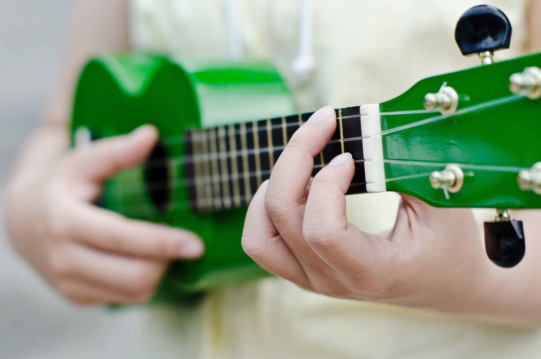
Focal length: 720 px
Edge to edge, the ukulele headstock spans 2.5 inches.
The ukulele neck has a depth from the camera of 14.7 inches.
